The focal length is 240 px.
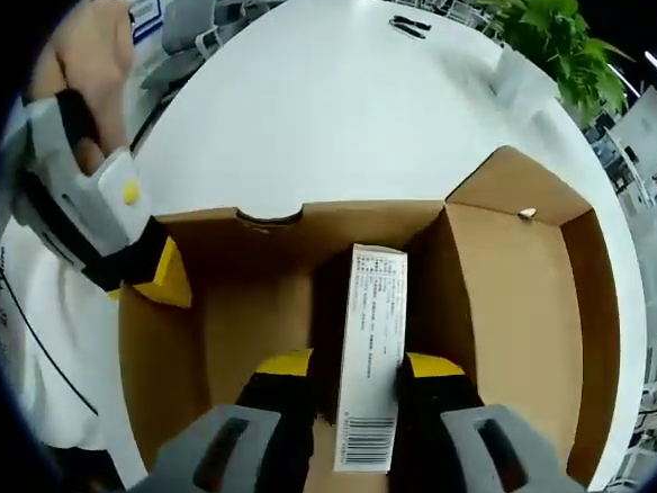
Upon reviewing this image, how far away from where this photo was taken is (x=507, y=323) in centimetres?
8.2

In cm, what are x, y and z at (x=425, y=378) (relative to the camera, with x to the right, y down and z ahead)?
(3.6, 5.1, 7.4)

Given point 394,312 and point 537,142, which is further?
point 537,142

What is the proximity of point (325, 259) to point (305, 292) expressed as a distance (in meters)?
0.045

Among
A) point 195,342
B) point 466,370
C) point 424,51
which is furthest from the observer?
point 424,51

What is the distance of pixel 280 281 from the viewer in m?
0.169

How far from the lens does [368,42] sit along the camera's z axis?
14.27 inches

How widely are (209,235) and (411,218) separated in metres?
0.094

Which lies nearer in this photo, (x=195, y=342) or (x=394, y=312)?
(x=394, y=312)

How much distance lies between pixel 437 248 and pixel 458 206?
0.074ft

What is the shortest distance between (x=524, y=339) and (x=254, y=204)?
0.707 ft

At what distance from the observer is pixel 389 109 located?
0.260 meters

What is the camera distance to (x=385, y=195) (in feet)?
0.683

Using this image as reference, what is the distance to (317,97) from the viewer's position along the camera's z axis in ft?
0.853

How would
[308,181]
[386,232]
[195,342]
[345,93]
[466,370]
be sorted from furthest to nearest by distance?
[345,93]
[308,181]
[195,342]
[386,232]
[466,370]

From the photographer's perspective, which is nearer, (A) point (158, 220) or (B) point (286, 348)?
(A) point (158, 220)

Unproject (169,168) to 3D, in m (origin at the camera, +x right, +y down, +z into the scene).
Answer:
(-0.181, -0.086, 0.212)

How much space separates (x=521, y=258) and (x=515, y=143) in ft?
1.051

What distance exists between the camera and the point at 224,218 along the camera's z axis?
92 mm

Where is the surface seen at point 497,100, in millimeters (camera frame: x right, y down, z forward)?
(342, -306, 326)

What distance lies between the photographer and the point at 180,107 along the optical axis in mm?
254

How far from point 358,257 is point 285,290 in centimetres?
8.3

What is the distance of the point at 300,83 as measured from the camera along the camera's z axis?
27.2 centimetres
